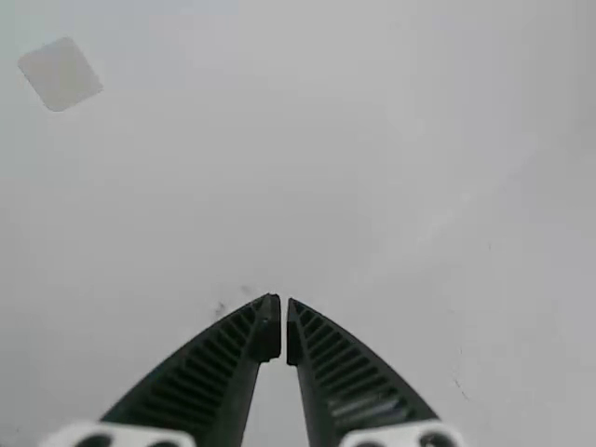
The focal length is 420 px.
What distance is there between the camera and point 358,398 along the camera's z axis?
86 mm

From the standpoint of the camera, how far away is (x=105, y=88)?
0.35 m

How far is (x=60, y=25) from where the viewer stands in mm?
338

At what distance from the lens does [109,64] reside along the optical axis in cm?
35.3

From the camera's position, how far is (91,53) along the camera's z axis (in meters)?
0.35

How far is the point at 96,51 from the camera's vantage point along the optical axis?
349mm

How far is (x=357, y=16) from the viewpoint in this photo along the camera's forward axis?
403 millimetres

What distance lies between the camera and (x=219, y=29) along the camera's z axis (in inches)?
14.67

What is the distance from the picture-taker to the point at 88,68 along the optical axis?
0.35m
